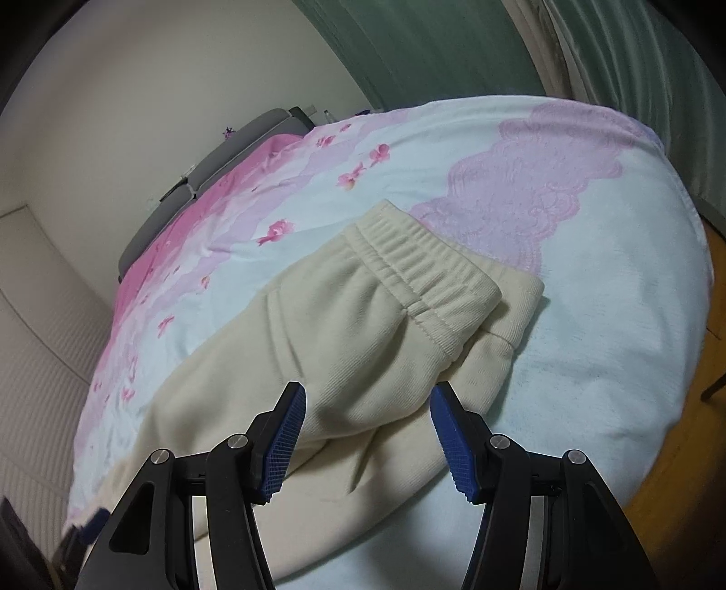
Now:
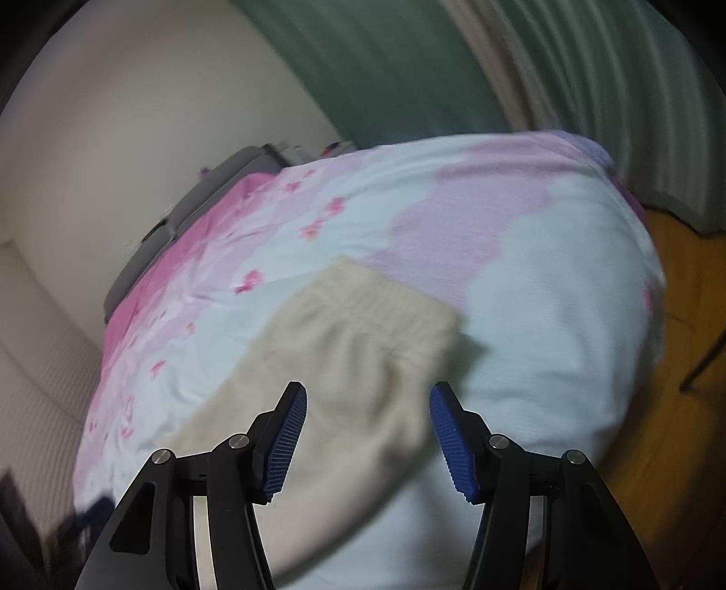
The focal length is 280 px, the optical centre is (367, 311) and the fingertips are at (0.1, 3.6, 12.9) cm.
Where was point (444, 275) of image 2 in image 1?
[515, 229]
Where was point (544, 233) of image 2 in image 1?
[621, 201]
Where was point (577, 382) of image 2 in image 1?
[657, 365]
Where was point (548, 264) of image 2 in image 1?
[627, 233]
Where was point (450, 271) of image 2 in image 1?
[520, 226]
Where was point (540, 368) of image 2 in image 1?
[625, 345]
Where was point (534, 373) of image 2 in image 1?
[619, 349]
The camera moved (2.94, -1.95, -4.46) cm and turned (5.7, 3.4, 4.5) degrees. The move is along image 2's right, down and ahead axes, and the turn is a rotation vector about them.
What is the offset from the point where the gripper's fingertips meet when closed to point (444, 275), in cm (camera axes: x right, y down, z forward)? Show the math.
In image 1: (515, 229)
Lens distortion: too large to triangulate
Estimated depth ≈ 23.7 cm
Right of the camera ≈ 6.7 cm
Down from the camera ≈ -3.1 cm
Offset = (right, down, depth) − fingertips = (6.7, -3.1, 23.7) − (0.1, 3.6, 12.9) = (6.6, -6.7, 10.8) cm
Between the fingers? no
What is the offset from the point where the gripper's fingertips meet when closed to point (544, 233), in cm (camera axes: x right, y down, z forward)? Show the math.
In image 1: (621, 201)
Lens distortion: too large to triangulate
Estimated depth ≈ 20.6 cm
Right of the camera ≈ 15.8 cm
Down from the camera ≈ -6.9 cm
Offset = (right, down, depth) − fingertips = (15.8, -6.9, 20.6) − (0.1, 3.6, 12.9) = (15.7, -10.5, 7.7) cm
Between the fingers? no
